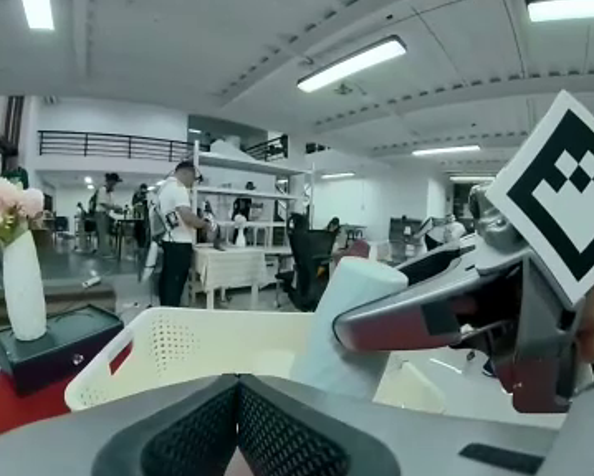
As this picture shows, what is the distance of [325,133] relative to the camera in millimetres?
4250

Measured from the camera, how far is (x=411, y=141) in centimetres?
488.2

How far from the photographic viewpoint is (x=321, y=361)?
172 mm

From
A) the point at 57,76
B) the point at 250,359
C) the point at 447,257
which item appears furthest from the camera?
the point at 57,76

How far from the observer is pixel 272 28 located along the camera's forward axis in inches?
78.53

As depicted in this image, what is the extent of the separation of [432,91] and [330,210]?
310.8cm

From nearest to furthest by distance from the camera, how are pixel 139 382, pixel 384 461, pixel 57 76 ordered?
1. pixel 384 461
2. pixel 139 382
3. pixel 57 76

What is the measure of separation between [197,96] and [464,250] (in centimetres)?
376.1

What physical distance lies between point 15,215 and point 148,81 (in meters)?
3.35

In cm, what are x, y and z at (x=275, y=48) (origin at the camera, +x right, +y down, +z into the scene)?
(-13.1, -197.4, 229.9)

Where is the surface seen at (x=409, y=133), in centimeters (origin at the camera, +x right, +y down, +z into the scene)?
(211.3, -191.3, 447.9)

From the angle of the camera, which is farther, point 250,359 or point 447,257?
point 250,359

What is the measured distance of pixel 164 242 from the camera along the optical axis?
1949mm

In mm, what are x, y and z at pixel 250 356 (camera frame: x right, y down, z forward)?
(-72, 200, 390)

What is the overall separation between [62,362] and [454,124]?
518.7 centimetres

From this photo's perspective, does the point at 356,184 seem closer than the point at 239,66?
No

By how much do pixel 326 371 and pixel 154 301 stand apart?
8.665 feet

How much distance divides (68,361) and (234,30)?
108.69 inches

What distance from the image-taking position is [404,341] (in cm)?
13.5

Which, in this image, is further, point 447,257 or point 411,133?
point 411,133

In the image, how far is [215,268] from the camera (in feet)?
6.71

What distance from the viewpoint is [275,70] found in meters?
2.44

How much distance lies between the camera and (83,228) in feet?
10.80
